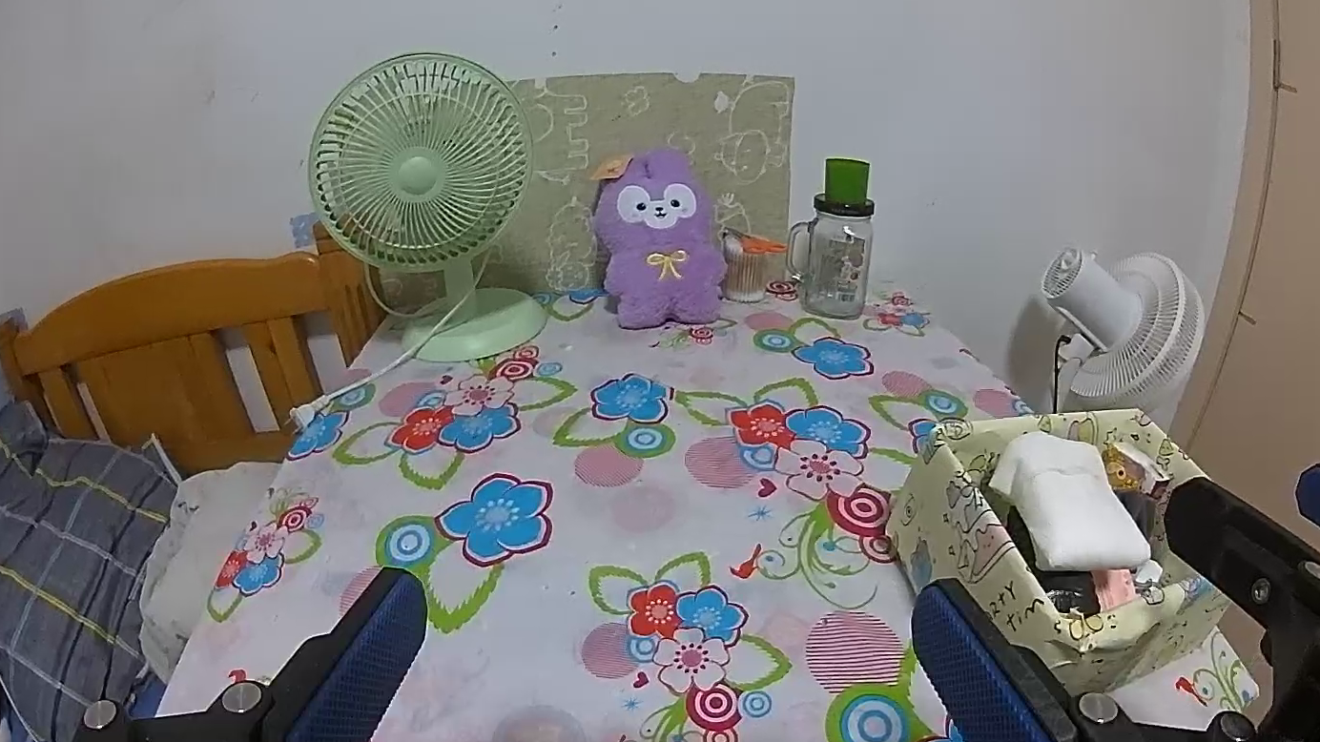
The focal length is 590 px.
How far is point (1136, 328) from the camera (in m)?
0.668
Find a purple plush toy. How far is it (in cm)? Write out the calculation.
Pixel: (660, 237)
Edges: (601, 248), (714, 230)
Span in the image = sqrt((714 - 601)^2 + (248 - 230)^2) = 114 px
True span ≈ 13.3 cm
Depth = focal length * true span / span in the image = 590 * 13.3 / 114 = 68.8 cm
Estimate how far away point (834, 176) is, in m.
0.613
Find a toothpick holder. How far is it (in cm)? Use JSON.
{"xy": [746, 265], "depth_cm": 70.1}
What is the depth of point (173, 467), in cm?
73.9
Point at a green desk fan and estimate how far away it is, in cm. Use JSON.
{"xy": [422, 198], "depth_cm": 47.4}
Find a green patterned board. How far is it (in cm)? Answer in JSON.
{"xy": [660, 122], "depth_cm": 67.8}
